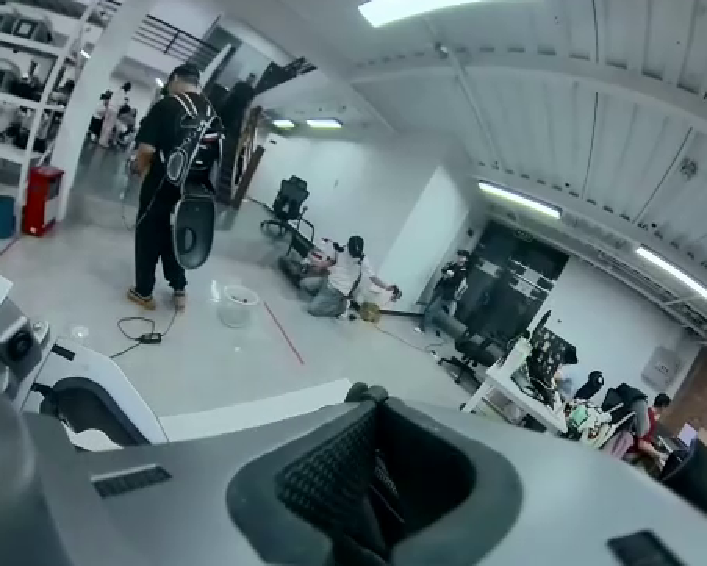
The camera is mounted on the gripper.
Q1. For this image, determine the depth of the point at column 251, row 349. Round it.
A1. around 1.74 m

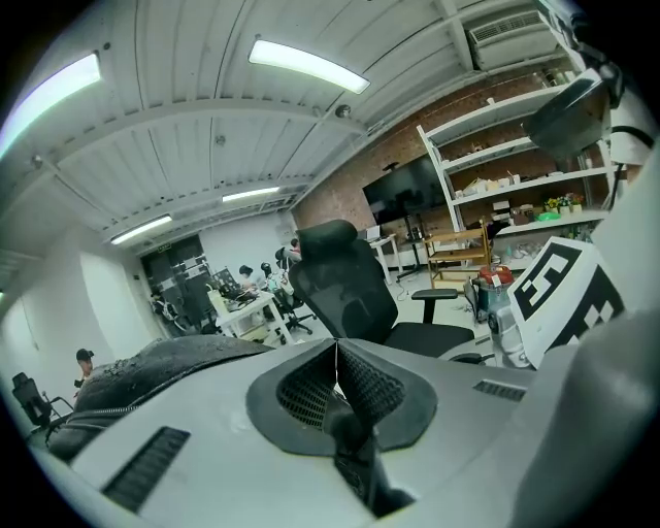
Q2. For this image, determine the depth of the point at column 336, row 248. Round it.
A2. around 0.76 m

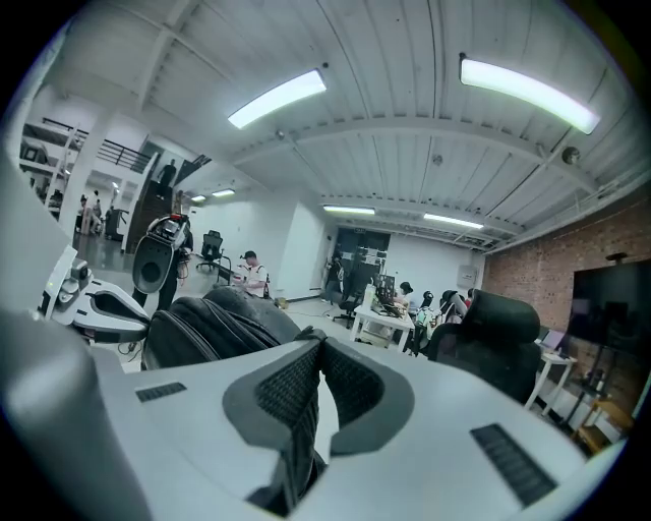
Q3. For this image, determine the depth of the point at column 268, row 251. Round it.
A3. around 3.36 m

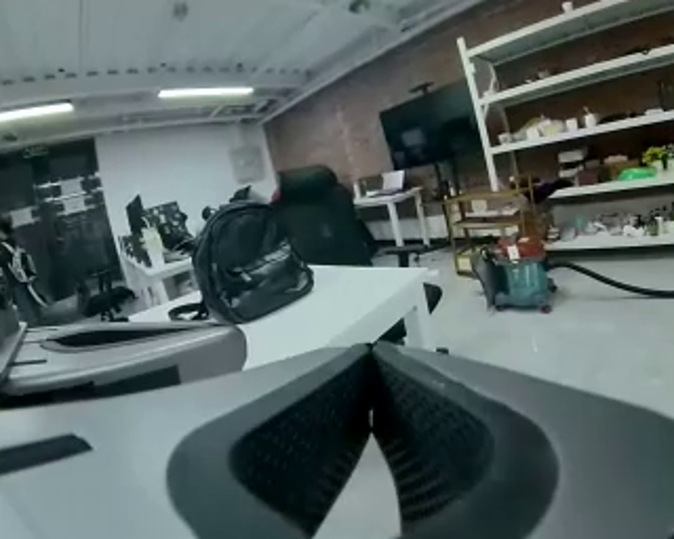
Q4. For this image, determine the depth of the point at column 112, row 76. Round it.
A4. around 2.84 m

